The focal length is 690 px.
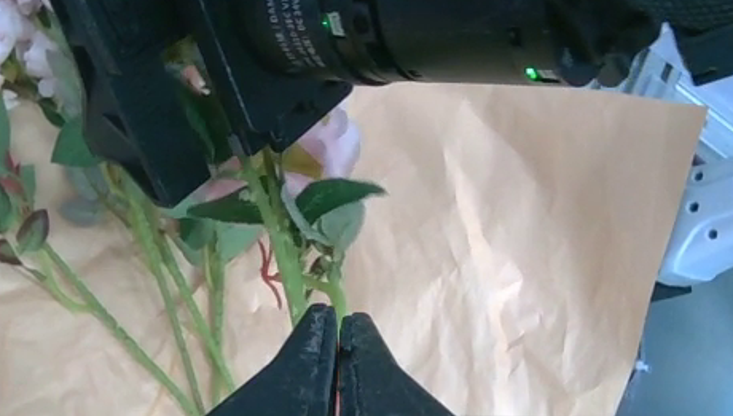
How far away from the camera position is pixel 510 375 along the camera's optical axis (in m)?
0.421

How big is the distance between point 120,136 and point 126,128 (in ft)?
0.111

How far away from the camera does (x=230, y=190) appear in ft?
0.897

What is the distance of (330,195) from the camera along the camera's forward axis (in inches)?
10.64

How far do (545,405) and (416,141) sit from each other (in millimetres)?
191

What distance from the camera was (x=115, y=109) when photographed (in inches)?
9.12

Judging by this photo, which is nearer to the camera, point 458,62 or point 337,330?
point 337,330

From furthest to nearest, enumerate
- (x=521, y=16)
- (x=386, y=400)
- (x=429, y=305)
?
(x=429, y=305)
(x=521, y=16)
(x=386, y=400)

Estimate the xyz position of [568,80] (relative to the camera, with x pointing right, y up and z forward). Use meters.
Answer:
(0.049, 0.031, 0.172)

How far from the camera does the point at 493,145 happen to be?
459mm

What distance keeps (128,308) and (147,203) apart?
6.9 centimetres

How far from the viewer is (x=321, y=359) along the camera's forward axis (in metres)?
0.108

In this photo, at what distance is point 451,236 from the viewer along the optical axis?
0.448 metres

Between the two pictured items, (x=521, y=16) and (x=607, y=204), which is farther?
(x=607, y=204)

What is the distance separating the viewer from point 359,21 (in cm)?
18.9

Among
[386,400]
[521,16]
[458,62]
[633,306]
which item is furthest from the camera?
[633,306]

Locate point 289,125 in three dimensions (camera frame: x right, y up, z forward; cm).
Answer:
(-2.7, 2.9, 24.4)

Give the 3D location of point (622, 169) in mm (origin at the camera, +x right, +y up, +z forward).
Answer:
(148, 22, 404)

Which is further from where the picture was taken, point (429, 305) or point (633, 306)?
point (429, 305)

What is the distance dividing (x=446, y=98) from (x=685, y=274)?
19.0cm

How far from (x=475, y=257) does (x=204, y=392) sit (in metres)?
0.194

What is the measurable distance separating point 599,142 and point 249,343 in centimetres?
25.3

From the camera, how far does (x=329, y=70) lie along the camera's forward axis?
21.0 centimetres
